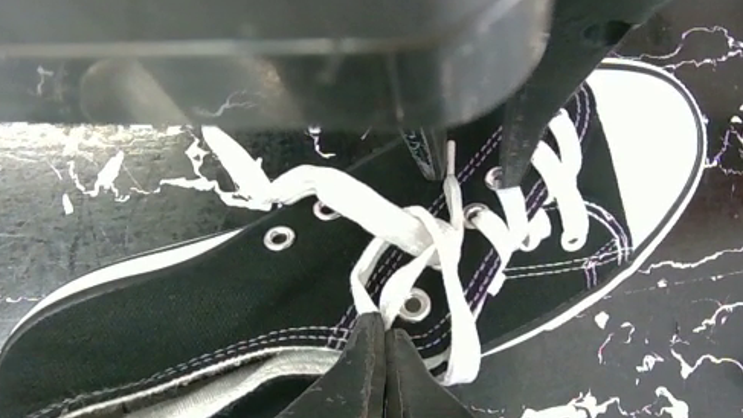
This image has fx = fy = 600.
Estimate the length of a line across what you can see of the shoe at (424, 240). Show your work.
Actual size: about 21.9 cm
Endpoints: (31, 311), (692, 193)
Size in pixels = sqrt((692 - 31)^2 + (311 - 193)^2) = 671 px
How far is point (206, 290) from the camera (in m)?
0.16
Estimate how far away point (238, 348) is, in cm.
15.2
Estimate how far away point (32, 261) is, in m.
0.18
